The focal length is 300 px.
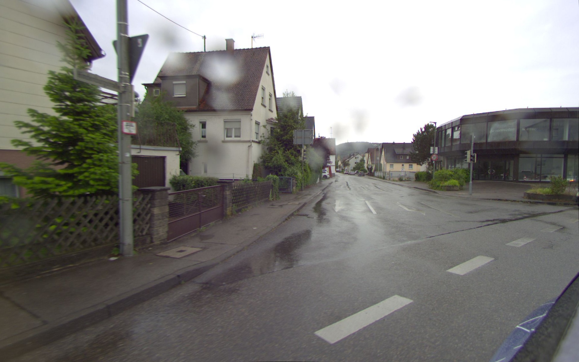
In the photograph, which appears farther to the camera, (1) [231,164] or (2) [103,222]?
(1) [231,164]

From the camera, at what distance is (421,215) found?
10471 millimetres

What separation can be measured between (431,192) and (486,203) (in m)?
7.82

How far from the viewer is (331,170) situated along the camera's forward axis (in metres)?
76.2

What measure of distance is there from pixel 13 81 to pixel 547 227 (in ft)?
47.1

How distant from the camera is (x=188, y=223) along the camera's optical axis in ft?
22.9

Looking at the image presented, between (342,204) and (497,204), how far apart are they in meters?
8.18

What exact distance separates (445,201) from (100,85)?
15.9 metres

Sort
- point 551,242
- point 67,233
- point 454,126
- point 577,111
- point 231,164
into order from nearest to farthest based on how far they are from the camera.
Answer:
point 67,233 < point 551,242 < point 231,164 < point 577,111 < point 454,126

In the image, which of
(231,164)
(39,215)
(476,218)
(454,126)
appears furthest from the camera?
(454,126)

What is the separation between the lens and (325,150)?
43128mm

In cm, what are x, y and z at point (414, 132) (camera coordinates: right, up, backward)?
(1972, 665, -4569)

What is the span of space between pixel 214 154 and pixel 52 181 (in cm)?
1645

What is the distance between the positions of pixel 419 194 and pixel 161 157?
16949mm

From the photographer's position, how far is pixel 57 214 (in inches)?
162

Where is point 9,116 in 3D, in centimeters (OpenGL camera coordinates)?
(-631, 134, -684)

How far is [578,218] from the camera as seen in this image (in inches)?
421

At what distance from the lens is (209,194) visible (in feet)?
31.8

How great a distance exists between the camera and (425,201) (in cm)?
1431

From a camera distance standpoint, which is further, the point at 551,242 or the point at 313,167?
the point at 313,167

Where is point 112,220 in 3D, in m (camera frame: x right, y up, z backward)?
(-2.82, -0.67, -4.87)

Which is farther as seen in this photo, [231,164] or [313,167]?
[313,167]

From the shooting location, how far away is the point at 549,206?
14526 mm
